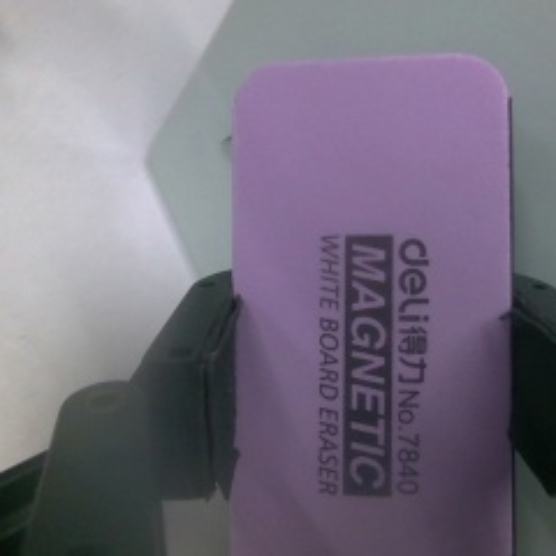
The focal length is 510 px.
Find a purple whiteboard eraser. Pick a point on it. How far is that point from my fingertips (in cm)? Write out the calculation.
Where the fingertips would meet: at (361, 307), depth ≈ 11.2 cm
Purple whiteboard eraser: at (374, 473), depth ≈ 8.6 cm
Forward = object depth − fingertip depth = 8.6 − 11.2 = -2.6 cm
Right of the fingertips ≈ 0.0 cm
Down from the fingertips ≈ 2.7 cm
Distance = √(forward² + right² + down²) = √((-2.6)² + 0.0² + 2.7²) = 3.7 cm
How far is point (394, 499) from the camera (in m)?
0.09
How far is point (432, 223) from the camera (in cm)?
8.4
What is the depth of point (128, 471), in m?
0.06
